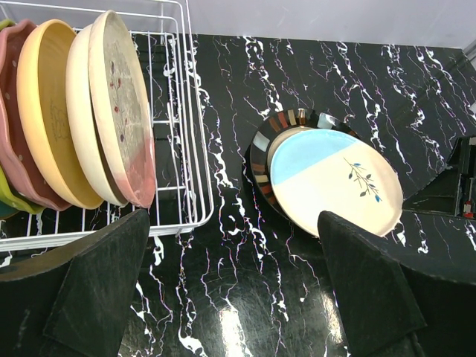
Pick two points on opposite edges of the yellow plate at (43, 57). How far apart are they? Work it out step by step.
True span ≈ 15.7 cm
Opposite edges: (39, 25), (68, 201)
Span in pixels = √((68 - 39)² + (201 - 25)²) = 178 px
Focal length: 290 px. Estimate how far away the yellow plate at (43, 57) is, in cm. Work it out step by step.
Distance from the camera = focal length · true span / span in pixels = 290 · 15.7 / 178 = 25.6 cm
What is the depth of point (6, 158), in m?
0.233
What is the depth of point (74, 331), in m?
0.080
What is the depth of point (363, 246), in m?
0.099
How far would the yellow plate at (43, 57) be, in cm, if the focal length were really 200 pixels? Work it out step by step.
Distance from the camera = focal length · true span / span in pixels = 200 · 15.7 / 178 = 17.6 cm
